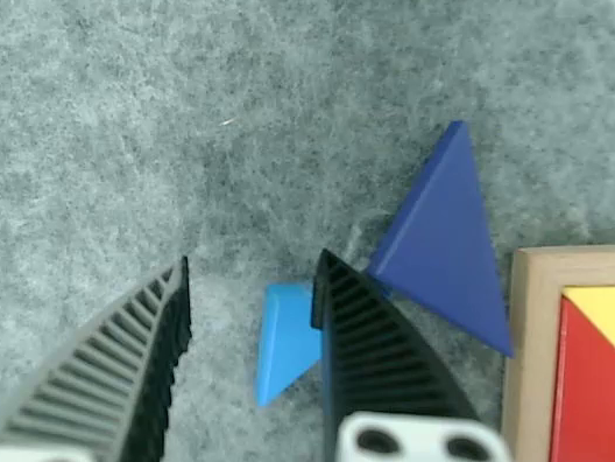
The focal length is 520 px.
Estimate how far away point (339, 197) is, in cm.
14.7
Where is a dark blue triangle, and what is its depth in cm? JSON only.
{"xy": [446, 233], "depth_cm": 14.0}
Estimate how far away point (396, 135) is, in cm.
14.5
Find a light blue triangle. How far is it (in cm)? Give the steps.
Position in the image: (285, 338)
Edges: (288, 284), (288, 386)
Span in pixels = 386 - 284 = 102 px
Real span ≈ 3.0 cm
Distance from the camera = focal length · real span / span in pixels = 520 · 3.0 / 102 = 15.3 cm
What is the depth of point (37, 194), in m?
0.145
